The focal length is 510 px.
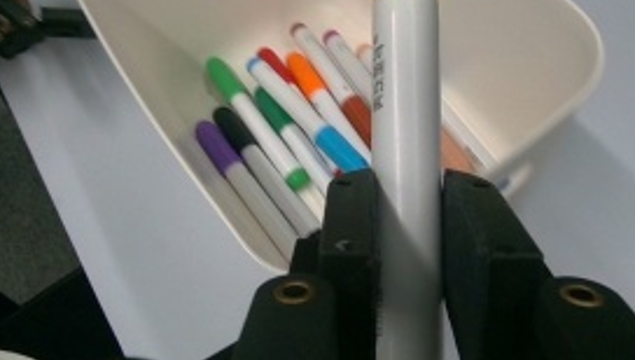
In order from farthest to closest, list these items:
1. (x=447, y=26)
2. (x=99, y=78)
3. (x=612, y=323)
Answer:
(x=99, y=78) → (x=447, y=26) → (x=612, y=323)

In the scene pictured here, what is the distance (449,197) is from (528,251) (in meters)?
0.03

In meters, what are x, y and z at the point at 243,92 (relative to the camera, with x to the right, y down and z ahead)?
(-0.054, -0.065, 0.383)

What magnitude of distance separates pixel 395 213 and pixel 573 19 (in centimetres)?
17.6

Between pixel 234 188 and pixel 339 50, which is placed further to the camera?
pixel 339 50

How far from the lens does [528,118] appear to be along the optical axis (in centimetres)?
29.5

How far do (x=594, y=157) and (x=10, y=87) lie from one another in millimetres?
468

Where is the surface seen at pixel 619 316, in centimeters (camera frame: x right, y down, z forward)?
(3.8, 1.7, 6.1)

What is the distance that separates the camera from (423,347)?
0.09 m

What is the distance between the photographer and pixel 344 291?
0.07m

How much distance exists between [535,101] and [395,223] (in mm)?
220

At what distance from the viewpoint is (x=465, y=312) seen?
0.262ft

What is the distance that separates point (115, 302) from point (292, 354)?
0.33 metres

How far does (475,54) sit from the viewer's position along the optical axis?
0.31 meters

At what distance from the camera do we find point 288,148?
362 millimetres

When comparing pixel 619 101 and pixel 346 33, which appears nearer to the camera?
pixel 619 101

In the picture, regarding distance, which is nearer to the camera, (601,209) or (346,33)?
(601,209)

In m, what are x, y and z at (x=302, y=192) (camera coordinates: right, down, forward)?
(-0.009, 0.009, 0.347)

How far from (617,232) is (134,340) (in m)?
0.32

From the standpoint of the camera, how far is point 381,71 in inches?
4.23

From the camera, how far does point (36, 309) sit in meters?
0.51

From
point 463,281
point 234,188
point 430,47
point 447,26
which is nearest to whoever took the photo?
point 463,281

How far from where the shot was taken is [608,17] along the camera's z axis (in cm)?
38.1
